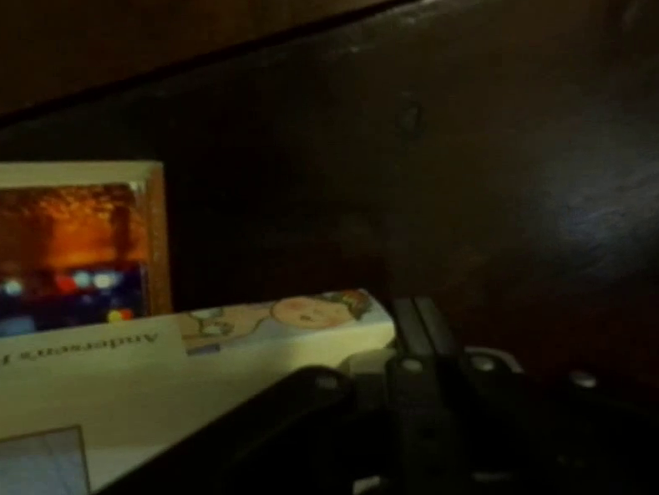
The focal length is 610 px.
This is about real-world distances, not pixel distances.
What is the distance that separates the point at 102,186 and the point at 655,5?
162 millimetres

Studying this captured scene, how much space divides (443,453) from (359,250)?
9.6 centimetres

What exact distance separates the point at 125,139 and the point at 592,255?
15.0cm

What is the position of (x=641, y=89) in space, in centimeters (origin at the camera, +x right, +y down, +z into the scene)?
(9.4, -4.7, 19.0)

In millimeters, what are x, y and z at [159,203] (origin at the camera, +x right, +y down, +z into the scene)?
(-44, -11, 158)

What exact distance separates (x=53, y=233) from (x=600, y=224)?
0.536ft

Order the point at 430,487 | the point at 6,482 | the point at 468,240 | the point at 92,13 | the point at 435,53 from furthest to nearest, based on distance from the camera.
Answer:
1. the point at 468,240
2. the point at 435,53
3. the point at 92,13
4. the point at 6,482
5. the point at 430,487

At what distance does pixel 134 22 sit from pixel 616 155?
146mm

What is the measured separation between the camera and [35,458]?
0.394ft

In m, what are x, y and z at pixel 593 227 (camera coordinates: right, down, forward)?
(0.085, -0.006, 0.201)

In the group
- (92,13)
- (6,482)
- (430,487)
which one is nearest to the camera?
(430,487)

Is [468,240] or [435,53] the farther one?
[468,240]

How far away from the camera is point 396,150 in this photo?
176 mm

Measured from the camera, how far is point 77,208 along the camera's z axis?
13.1cm

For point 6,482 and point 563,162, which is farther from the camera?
point 563,162

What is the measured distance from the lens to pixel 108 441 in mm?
125

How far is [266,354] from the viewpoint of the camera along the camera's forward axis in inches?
5.28

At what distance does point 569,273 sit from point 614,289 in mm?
20

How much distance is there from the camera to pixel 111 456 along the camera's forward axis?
0.126m

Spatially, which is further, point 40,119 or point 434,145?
point 434,145

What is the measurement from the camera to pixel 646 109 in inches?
7.58

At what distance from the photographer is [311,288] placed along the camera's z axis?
18.2 centimetres

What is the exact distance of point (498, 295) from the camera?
0.657 feet
